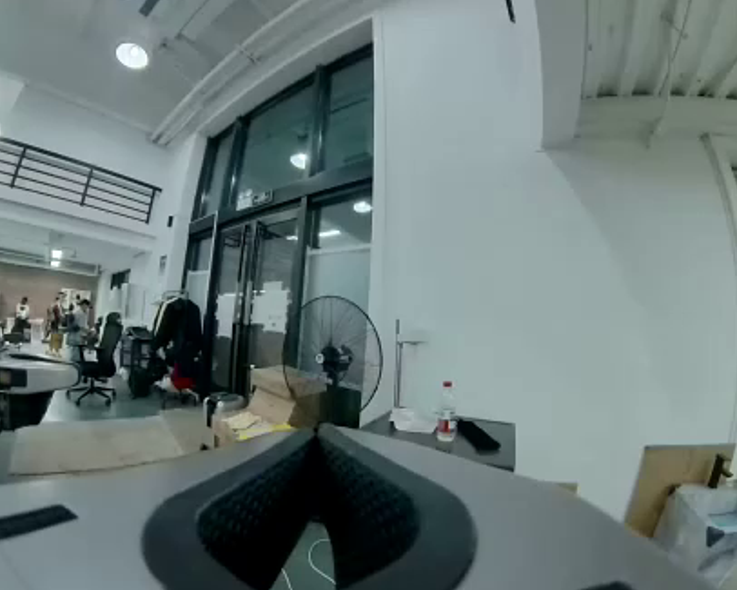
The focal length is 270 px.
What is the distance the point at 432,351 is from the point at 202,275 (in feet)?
11.419

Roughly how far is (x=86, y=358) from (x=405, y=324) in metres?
3.954

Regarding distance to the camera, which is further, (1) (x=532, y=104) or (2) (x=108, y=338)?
(2) (x=108, y=338)

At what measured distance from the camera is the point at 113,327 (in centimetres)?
264.1

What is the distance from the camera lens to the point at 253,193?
3031 millimetres

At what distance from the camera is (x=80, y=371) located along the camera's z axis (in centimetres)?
214.8

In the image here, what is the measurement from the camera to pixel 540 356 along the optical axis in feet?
4.428

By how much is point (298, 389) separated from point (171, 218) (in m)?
3.939

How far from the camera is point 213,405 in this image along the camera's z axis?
1.861 meters

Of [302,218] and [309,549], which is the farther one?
[302,218]

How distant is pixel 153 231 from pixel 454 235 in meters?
4.962

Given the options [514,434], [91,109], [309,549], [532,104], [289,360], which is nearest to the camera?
[514,434]

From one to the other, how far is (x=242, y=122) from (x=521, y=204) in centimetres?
425.6

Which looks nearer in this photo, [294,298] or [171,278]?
[294,298]

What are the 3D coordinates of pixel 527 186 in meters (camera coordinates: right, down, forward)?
(0.928, -0.617, 1.464)

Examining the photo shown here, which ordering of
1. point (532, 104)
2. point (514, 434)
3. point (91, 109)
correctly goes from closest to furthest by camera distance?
point (514, 434), point (532, 104), point (91, 109)

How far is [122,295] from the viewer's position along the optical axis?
3.952m

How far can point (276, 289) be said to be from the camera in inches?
108.08

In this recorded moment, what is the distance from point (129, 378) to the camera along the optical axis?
2900mm

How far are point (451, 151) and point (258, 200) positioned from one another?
7.286 feet

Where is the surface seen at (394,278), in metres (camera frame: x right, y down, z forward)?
(0.174, -0.107, 1.812)

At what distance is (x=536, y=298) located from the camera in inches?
54.92

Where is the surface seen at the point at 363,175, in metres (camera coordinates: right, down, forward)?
(-0.020, -1.035, 2.281)
